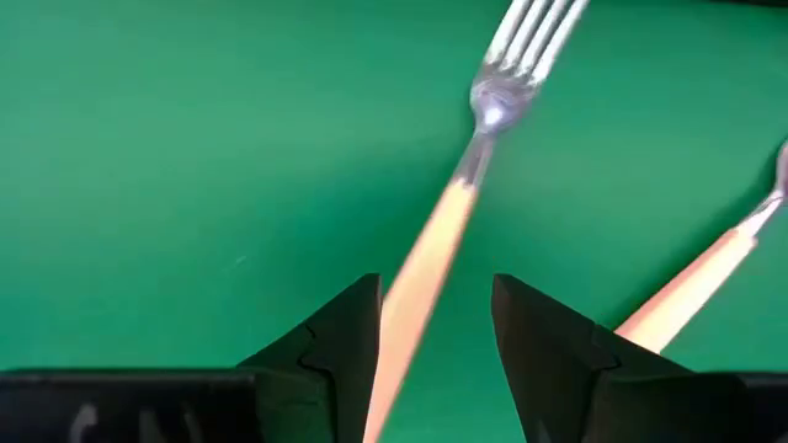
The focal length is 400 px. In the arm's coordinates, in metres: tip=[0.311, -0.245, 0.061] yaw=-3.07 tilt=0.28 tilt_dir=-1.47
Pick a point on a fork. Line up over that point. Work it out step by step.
Fork: pixel (430, 246)
Going straight down, the gripper lands at: (421, 252)
Gap right in the image: about 0.004 m
Gap up in the image: about 0.003 m
Image right, in the arm's axes = (cos(yaw), sin(yaw)) = (cos(-3.07), sin(-3.07)) = (-0.997, -0.072)
Image up, in the arm's axes = (-sin(yaw), cos(yaw)) = (0.072, -0.997)
Move = gap right * image right + gap up * image up = 0.004 * (-0.997, -0.072) + 0.003 * (0.072, -0.997) = (-0.004, -0.003) m
New position = tip + move = (0.311, -0.245) + (-0.004, -0.003) = (0.307, -0.248) m
Length of the move = sqrt((-0.004)^2 + (-0.003)^2) = 0.005 m
Lined up to begin with (within 0.02 m)? 0.005 < 0.02, so yes
